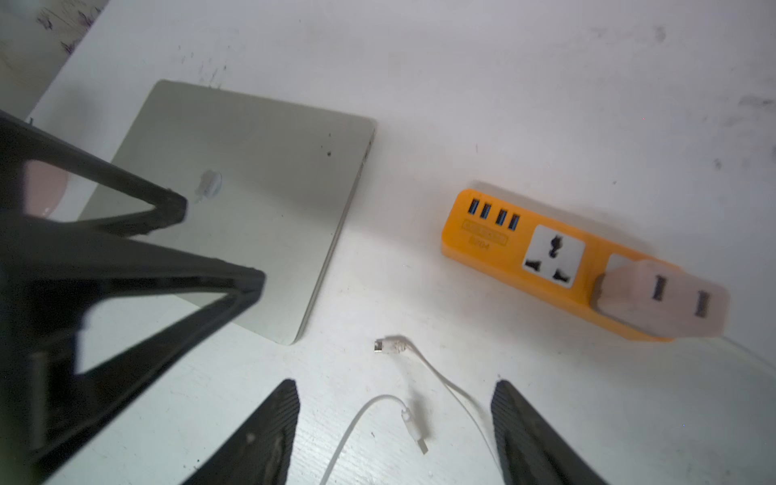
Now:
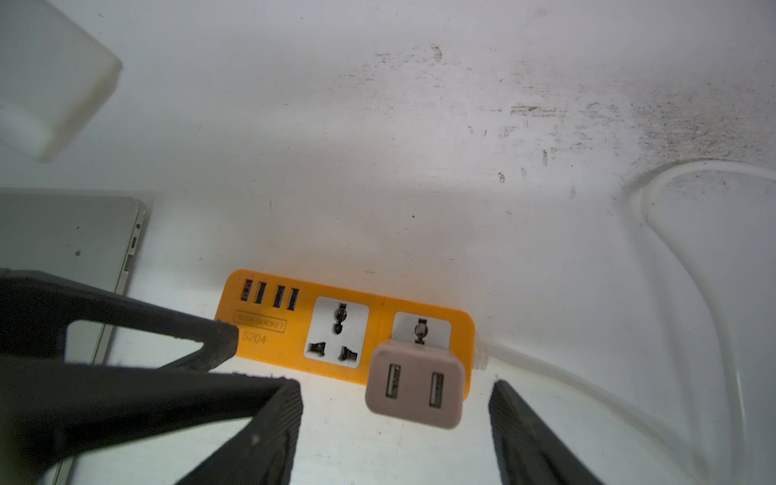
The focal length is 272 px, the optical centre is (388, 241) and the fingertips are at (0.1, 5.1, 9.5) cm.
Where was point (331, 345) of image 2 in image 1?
[547, 265]
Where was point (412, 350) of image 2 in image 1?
[676, 269]
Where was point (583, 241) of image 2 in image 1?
out of view
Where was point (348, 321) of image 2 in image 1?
[563, 250]
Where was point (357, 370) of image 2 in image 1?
[569, 289]
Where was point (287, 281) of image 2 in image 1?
[511, 207]
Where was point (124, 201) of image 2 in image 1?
[363, 119]
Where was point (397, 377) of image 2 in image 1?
[661, 286]
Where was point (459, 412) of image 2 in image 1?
[722, 324]
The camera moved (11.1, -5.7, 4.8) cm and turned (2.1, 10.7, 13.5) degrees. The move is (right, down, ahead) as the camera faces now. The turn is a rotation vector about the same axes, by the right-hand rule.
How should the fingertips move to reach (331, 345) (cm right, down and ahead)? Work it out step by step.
Match in image 1: (547, 265)
Lens distortion: small
With the camera's turn undone = (547, 265) rotated by (-2.1, -10.7, -13.5) degrees = (488, 243)
Parallax in x = 488 - 331 = 157 px
Pixels from centre = 488 - 388 = 100 px
Depth = (focal length * move right - pixels from centre * move ahead) / parallax = (272 * 11.1 - 100 * 4.8) / 157 = (3019.2 - 480) / 157 = 2539.2 / 157 = 16.2 cm
Right of the camera: about -3.4 cm
Down from the camera: about 5.8 cm
From the fingertips = (right, down, depth) - fingertips = (-3.4, 5.8, 16.2) - (0.1, 5.1, 9.5) = (-3.5, 0.7, 6.7) cm
Between the fingers? no
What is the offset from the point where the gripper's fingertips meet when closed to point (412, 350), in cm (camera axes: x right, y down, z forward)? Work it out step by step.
Match in image 1: (676, 269)
Lens distortion: small
With the camera's turn undone = (676, 269) rotated by (-2.1, -10.7, -13.5) degrees = (585, 222)
Parallax in x = 585 - 412 = 173 px
Pixels from centre = 585 - 388 = 197 px
Depth = (focal length * move right - pixels from centre * move ahead) / parallax = (272 * 11.1 - 197 * 4.8) / 173 = (3019.2 - 945.6) / 173 = 2073.6 / 173 = 12.0 cm
Right of the camera: about 1.0 cm
Down from the camera: about 4.5 cm
From the fingertips = (right, down, depth) - fingertips = (1.0, 4.5, 12.0) - (0.1, 5.1, 9.5) = (0.9, -0.6, 2.5) cm
Between the fingers? no
